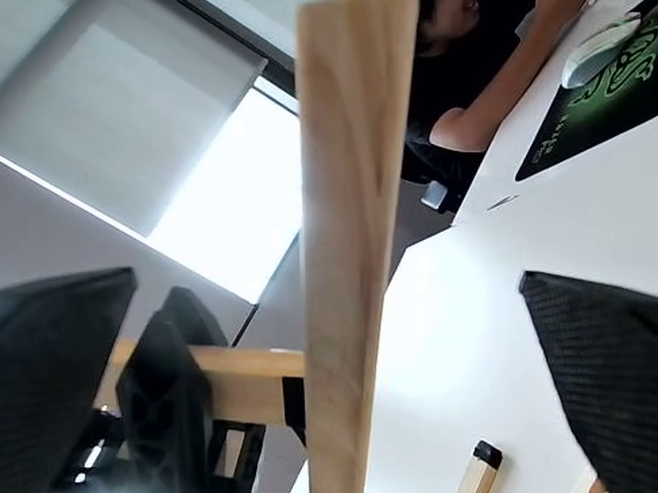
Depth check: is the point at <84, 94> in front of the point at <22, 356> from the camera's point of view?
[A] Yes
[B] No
[B]
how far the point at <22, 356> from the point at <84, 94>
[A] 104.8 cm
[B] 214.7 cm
[B]
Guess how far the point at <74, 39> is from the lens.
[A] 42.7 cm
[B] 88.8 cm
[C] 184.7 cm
[C]
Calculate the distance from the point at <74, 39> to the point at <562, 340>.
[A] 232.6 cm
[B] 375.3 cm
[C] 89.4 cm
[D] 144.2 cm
[A]
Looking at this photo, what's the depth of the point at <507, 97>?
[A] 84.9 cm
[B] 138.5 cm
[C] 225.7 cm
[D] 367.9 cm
[A]
